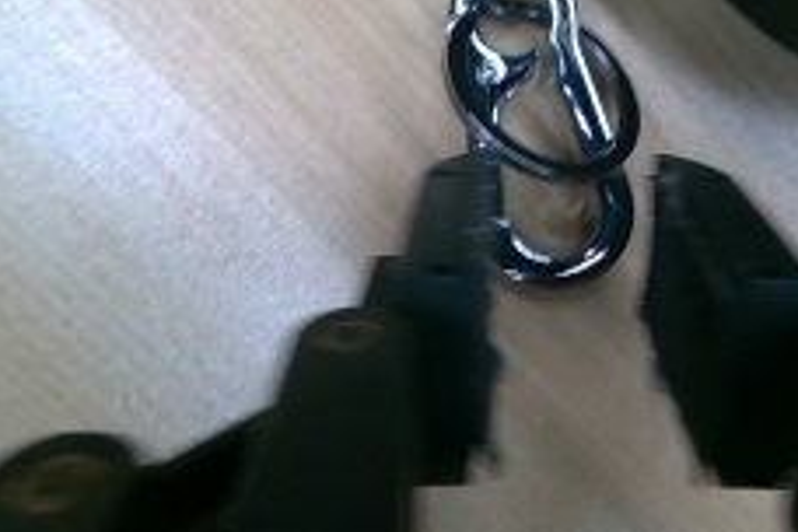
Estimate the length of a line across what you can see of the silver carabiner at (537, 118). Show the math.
Physical size ≈ 2.6 cm
Endpoints: (471, 137), (633, 92)
Size in pixels = √((633 − 471)² + (137 − 92)²) = 168 px
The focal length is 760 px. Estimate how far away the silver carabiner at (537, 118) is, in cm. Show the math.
Distance = focal length × physical size ÷ size in pixels = 760 × 2.6 ÷ 168 = 11.8 cm
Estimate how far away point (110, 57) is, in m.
0.113
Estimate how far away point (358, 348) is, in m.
0.070
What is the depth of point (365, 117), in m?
0.117
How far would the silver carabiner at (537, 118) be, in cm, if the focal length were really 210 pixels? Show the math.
Distance = focal length × physical size ÷ size in pixels = 210 × 2.6 ÷ 168 = 3.2 cm
